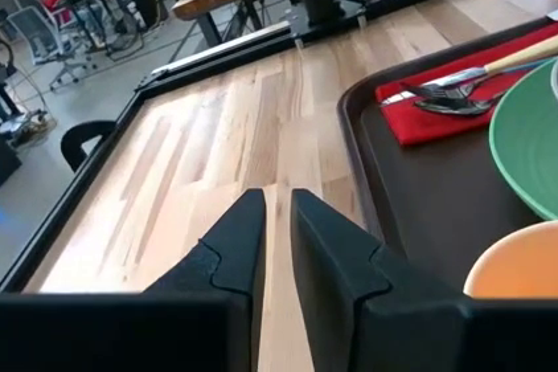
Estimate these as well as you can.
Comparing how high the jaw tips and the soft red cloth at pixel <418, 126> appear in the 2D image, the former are lower.
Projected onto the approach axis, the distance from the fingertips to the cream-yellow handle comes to 31.6 cm.
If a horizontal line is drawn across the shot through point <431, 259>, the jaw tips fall above it.
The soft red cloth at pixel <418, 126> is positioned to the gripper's right.
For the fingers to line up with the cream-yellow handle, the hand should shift 25.5 cm right.
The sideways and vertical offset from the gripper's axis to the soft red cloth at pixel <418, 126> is 15.0 cm right and 6.9 cm down.
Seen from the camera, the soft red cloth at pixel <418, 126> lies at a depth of 39.3 cm.
